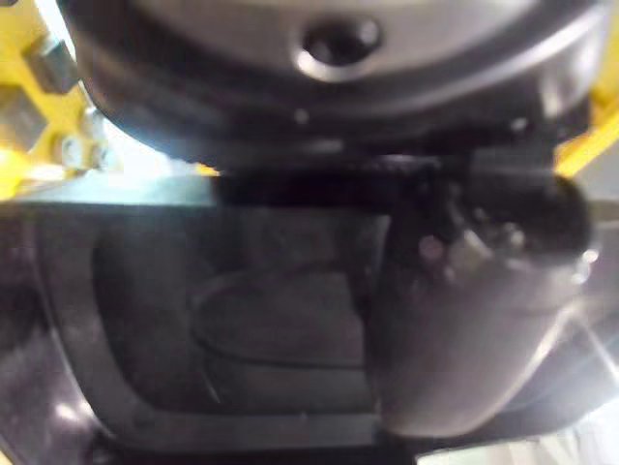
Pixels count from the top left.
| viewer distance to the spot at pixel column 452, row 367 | 9 centimetres |
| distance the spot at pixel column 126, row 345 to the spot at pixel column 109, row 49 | 15 centimetres |
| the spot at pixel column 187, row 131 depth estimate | 7 centimetres |
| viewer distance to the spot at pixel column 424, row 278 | 8 centimetres |
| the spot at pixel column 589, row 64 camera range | 6 centimetres |
